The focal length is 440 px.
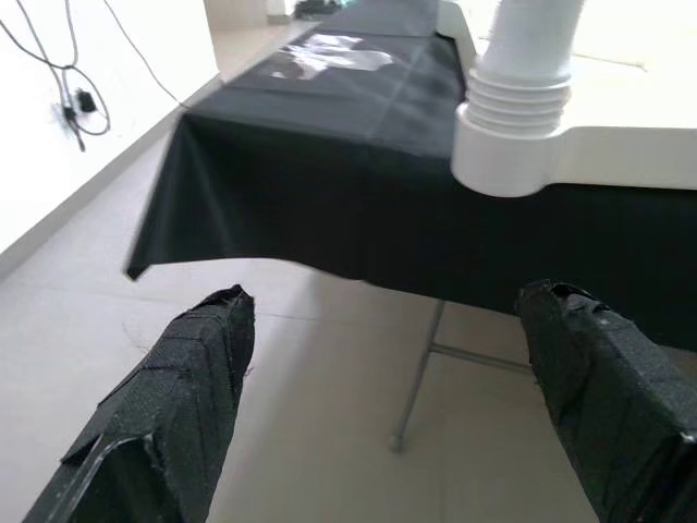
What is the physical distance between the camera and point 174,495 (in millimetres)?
65

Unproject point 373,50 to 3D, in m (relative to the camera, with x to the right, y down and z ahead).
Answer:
(0.027, -0.234, 0.499)

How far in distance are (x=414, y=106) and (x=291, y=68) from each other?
0.488 ft

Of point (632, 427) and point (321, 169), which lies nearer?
point (632, 427)

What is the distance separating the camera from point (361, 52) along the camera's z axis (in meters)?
0.491

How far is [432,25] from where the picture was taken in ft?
1.954

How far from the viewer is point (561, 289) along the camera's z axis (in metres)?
0.091

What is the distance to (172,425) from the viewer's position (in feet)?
0.207

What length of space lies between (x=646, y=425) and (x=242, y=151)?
321 mm

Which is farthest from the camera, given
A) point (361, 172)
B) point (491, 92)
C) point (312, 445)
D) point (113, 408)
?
point (312, 445)

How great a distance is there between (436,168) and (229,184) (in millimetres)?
168

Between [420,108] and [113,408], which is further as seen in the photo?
[420,108]

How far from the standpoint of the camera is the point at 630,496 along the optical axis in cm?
6.6

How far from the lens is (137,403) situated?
0.207 feet

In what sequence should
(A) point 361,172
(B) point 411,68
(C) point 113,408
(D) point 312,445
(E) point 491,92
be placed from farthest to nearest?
1. (D) point 312,445
2. (B) point 411,68
3. (A) point 361,172
4. (E) point 491,92
5. (C) point 113,408

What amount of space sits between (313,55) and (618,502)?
1.597ft

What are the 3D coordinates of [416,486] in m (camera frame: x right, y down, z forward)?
(0.122, 0.417, 0.800)

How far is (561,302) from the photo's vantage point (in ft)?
0.283

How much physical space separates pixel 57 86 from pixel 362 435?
140.9 cm

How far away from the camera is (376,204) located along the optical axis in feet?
1.056

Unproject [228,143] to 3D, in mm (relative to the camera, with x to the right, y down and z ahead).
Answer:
(-94, -88, 341)

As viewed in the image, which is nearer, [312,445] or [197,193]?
[197,193]
